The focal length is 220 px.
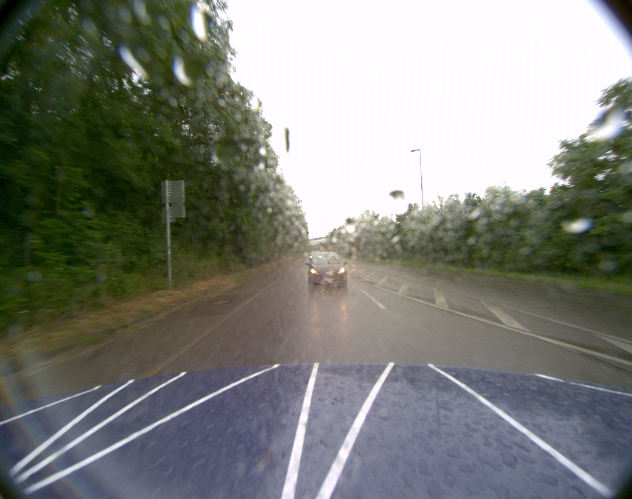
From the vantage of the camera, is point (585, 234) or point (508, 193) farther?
point (508, 193)

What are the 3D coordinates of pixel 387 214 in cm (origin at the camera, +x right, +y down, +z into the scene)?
(1177, -639, 3736)

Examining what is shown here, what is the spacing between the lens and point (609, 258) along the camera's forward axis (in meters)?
8.08

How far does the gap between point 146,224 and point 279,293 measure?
9834 mm

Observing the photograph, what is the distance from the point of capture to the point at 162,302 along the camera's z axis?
702cm

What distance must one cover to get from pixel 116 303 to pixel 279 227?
23.2 metres

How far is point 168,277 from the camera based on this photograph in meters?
7.80

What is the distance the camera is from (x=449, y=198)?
16.6 meters

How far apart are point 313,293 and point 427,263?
1312 centimetres

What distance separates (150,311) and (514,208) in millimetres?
18460

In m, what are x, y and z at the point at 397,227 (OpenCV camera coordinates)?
(10.20, -3.10, 28.13)

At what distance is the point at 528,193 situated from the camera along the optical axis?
480 inches

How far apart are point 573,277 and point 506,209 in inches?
209

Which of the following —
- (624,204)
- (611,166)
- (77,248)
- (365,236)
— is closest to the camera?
(77,248)

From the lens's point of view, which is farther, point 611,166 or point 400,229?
point 400,229

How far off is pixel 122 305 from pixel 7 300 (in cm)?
217

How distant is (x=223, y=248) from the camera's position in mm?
14839

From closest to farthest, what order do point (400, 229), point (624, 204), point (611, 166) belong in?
point (611, 166), point (624, 204), point (400, 229)

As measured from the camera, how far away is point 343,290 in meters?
9.16

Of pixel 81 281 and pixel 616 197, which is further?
pixel 616 197

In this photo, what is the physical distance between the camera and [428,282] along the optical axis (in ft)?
34.1

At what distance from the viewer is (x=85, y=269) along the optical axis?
5.17 m

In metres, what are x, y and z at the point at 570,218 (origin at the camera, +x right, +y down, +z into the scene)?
(11.85, -1.57, 10.40)
